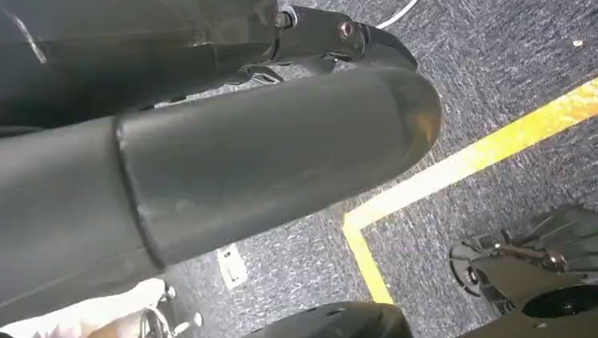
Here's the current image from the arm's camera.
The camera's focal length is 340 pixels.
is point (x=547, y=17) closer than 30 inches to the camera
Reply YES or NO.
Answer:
YES.
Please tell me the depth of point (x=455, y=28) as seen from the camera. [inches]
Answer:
About 22.8 inches.
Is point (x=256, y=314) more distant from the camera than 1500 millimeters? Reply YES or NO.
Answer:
NO.
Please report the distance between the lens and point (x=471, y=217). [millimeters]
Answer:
About 583 millimeters.
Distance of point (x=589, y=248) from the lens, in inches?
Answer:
About 17.9 inches.
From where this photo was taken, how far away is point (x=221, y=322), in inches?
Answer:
About 46.4 inches.
